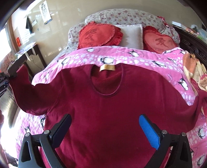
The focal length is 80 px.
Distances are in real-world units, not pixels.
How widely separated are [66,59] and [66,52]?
49.2cm

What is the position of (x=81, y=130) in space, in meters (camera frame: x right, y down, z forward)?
(-0.056, 0.114, 0.169)

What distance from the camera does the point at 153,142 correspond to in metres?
0.06

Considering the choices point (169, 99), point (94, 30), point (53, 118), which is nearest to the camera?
point (169, 99)

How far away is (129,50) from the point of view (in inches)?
12.98

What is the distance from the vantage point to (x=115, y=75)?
0.710 ft

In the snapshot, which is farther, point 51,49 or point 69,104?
point 51,49

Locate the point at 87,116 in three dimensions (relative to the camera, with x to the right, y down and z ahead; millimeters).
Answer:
(-42, 83, 190)

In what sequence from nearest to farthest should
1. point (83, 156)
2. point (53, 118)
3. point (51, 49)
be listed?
1. point (83, 156)
2. point (53, 118)
3. point (51, 49)

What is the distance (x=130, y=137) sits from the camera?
13.7cm

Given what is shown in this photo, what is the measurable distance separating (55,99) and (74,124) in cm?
10.8

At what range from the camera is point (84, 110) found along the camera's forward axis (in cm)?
20.1

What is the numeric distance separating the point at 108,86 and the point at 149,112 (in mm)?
123

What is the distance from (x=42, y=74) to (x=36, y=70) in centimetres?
189.4

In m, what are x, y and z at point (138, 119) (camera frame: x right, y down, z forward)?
(0.079, 0.078, 0.157)

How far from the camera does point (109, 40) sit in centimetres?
54.3

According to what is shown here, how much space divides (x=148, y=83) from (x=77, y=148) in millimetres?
242

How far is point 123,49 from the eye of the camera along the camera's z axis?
33.7cm

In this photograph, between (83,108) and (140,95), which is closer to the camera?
(140,95)

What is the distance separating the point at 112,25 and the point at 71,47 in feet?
1.69

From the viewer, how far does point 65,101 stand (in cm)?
22.5

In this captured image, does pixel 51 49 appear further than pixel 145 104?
Yes

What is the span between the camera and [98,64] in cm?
27.7
